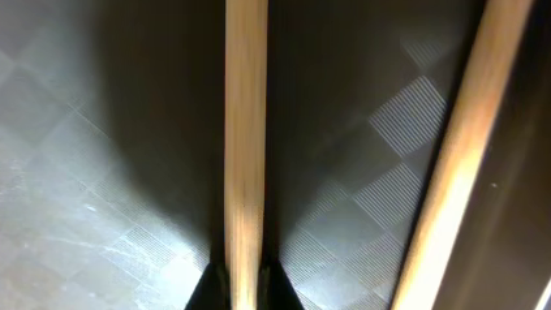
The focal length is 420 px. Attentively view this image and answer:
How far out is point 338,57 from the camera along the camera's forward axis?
0.07 meters

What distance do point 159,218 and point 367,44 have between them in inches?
2.11

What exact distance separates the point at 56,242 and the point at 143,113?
1.54 inches

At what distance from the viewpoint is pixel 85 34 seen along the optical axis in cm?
6.8

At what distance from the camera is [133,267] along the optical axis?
95mm

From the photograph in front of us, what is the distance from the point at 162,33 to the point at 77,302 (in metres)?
0.07

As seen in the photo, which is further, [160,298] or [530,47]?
[160,298]

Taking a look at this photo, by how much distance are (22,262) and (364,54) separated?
8.6 cm

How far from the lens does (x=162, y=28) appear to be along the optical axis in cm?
6.9

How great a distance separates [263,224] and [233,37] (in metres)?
0.04

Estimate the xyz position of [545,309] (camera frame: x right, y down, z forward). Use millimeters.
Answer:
(48, 28, 83)

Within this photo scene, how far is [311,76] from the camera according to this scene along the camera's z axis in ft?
0.25

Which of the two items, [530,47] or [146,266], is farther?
[146,266]

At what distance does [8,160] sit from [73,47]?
0.095 ft

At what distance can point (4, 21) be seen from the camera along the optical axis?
66 millimetres

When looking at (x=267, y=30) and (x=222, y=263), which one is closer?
(x=267, y=30)

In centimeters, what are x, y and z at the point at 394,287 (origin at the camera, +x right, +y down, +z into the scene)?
(2.7, 3.0, 10.1)

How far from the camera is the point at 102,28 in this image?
0.222 ft

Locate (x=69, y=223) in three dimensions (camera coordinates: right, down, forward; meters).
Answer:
(-0.044, 0.015, 0.087)

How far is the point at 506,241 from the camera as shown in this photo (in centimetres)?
8.4

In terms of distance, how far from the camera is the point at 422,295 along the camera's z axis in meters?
0.10
